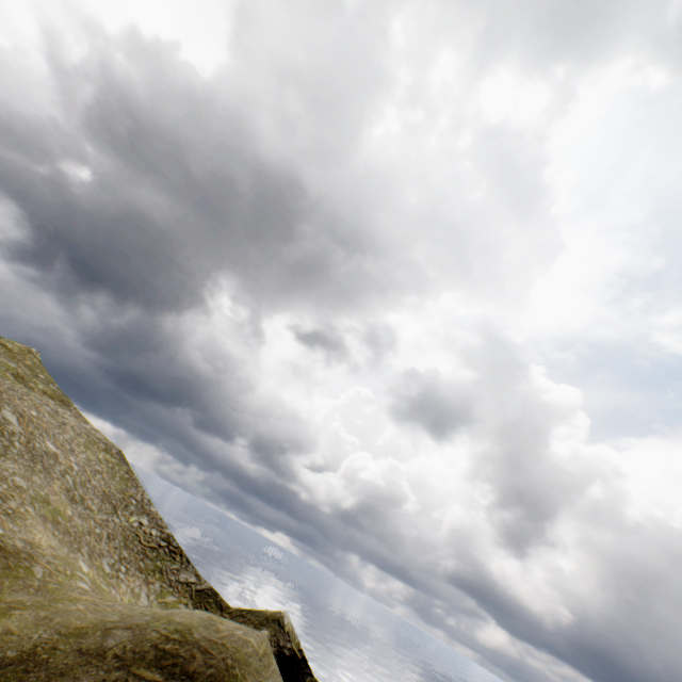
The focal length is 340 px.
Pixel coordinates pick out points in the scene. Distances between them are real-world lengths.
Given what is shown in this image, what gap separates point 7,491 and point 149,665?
17840 mm

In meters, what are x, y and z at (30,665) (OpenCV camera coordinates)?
(-10.70, 11.17, 11.74)

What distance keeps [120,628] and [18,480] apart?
56.5 ft

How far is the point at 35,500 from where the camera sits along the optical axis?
24.5 meters

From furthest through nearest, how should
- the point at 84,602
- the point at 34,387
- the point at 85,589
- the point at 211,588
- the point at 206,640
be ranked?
1. the point at 34,387
2. the point at 211,588
3. the point at 85,589
4. the point at 84,602
5. the point at 206,640

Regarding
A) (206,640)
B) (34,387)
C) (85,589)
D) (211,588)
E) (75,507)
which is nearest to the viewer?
(206,640)

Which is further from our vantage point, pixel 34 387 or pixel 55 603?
pixel 34 387

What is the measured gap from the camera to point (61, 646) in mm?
12734

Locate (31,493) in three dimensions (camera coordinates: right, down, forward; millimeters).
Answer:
(-22256, 10994, 24516)

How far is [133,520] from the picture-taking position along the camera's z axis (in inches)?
1464

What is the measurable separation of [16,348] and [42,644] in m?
60.1

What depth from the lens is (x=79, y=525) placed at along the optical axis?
28.8m

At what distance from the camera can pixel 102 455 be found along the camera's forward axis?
4200cm

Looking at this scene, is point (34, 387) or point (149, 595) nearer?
point (149, 595)

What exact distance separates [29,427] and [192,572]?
71.0ft

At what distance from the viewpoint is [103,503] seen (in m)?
34.6

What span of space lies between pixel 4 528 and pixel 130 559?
1687cm

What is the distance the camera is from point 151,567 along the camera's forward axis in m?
34.1

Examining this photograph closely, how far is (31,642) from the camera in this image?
1264 centimetres

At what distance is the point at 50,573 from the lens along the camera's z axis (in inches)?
712

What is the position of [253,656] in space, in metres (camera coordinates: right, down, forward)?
(-3.88, 13.95, 15.05)

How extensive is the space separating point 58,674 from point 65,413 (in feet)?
144

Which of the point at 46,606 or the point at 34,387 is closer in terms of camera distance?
the point at 46,606
